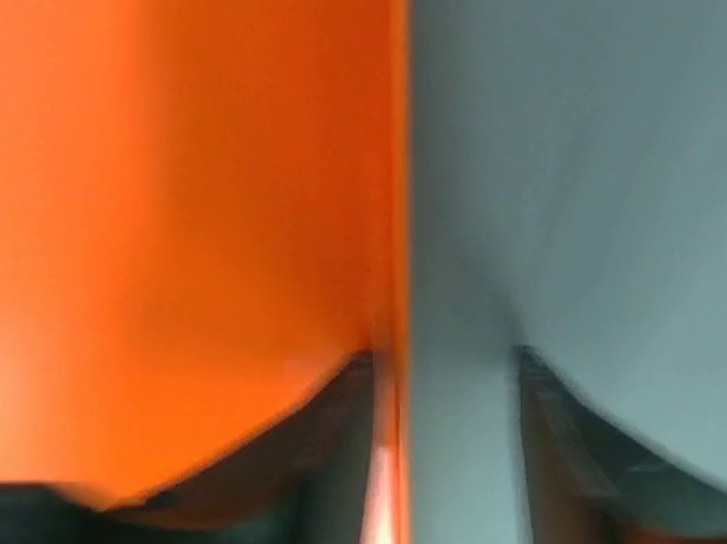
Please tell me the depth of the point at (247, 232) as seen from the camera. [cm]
The point at (247, 232) sits about 13.1 centimetres away.
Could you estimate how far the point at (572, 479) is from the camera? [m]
It's roughly 0.077 metres from the lens.
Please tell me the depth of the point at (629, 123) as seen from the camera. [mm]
Roughly 126 millimetres.
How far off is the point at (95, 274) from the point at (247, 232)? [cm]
My estimate is 2.9 centimetres.
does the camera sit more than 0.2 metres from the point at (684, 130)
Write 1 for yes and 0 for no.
0
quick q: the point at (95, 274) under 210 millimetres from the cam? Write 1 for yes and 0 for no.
1
